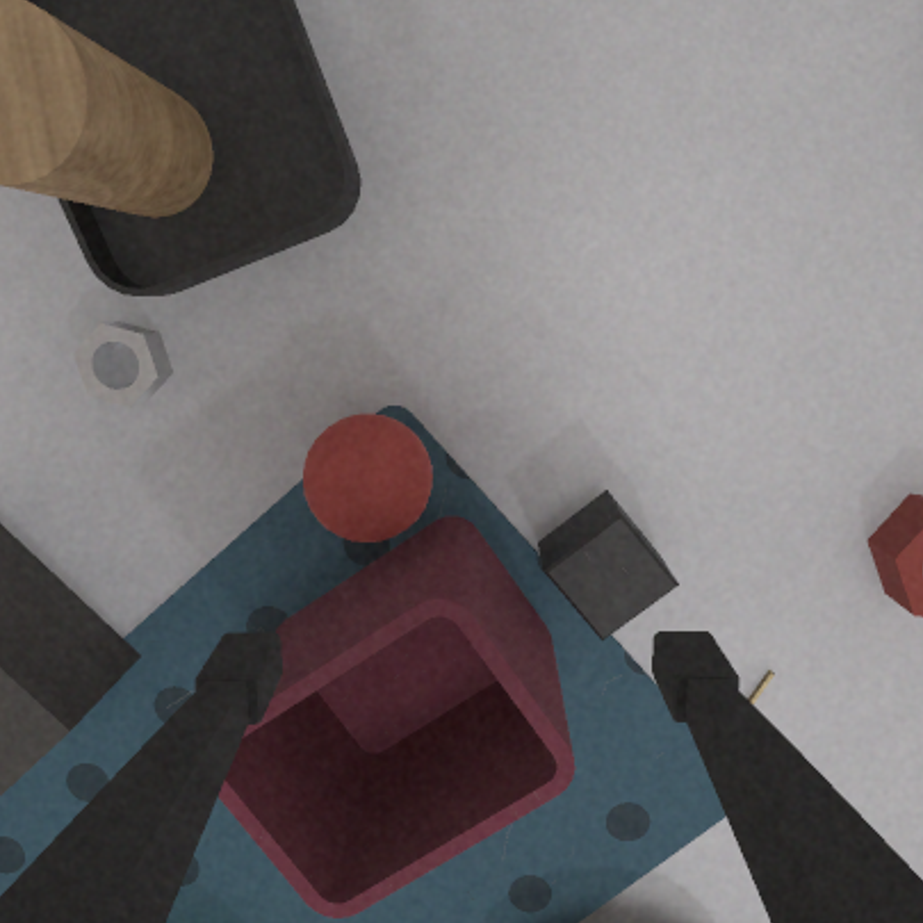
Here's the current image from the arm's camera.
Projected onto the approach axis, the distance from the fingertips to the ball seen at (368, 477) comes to 0.100 meters.
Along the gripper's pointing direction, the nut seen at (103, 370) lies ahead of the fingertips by 0.142 meters.
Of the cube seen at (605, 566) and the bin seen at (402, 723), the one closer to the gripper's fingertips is the cube.
